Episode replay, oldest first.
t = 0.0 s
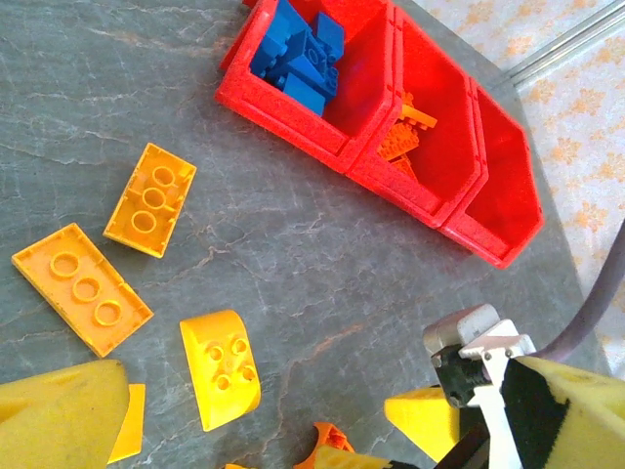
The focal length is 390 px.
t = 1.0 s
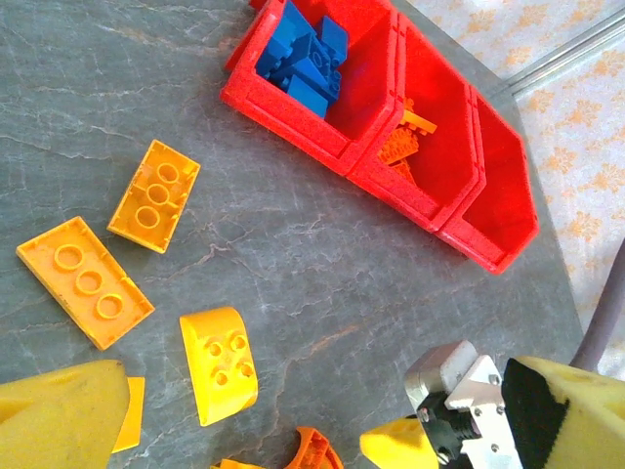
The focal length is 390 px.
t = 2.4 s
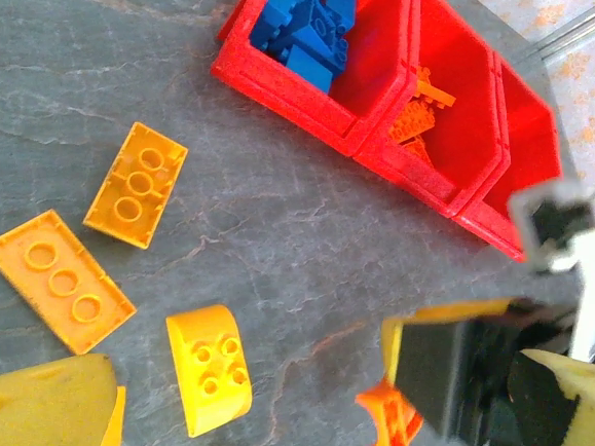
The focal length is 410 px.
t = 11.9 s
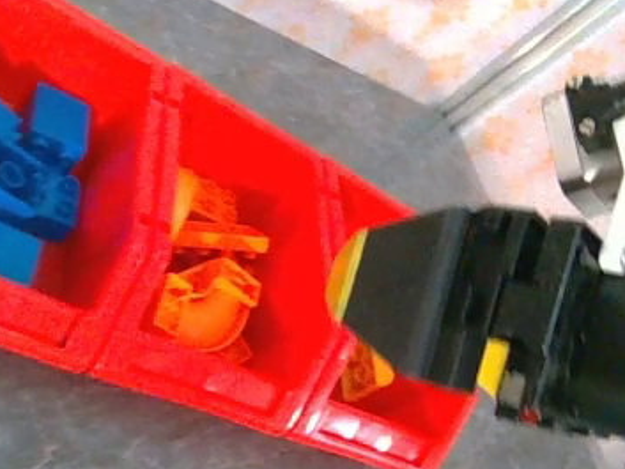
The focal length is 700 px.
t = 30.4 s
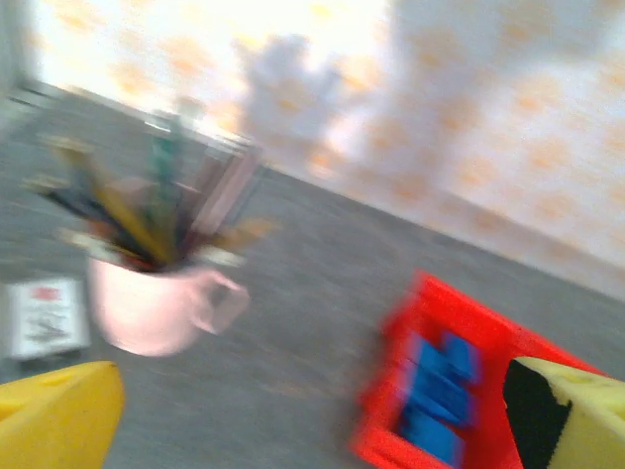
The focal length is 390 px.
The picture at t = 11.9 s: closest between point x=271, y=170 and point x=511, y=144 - Point x=271, y=170
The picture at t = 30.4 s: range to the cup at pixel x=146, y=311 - 0.28 m
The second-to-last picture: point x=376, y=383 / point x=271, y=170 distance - 0.16 m
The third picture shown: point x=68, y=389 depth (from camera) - 0.08 m
